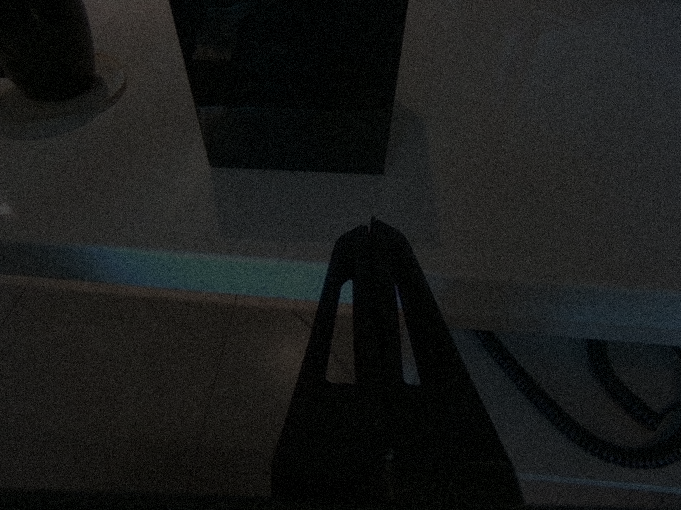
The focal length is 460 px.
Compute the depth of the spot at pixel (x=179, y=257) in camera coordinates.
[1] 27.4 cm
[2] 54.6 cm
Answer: 1
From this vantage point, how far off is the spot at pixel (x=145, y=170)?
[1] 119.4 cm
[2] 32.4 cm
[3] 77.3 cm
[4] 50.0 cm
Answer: 2
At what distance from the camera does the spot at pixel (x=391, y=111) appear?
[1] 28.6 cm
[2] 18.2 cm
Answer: 1
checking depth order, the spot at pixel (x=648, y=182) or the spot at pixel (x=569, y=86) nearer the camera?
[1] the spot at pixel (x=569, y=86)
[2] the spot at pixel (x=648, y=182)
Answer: 2
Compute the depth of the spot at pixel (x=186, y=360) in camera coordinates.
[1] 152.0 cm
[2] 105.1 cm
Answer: 2
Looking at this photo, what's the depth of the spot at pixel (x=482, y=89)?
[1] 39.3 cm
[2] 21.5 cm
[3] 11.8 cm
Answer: 1
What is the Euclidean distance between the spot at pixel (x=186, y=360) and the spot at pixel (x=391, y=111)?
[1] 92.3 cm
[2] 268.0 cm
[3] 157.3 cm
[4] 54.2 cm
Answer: 1
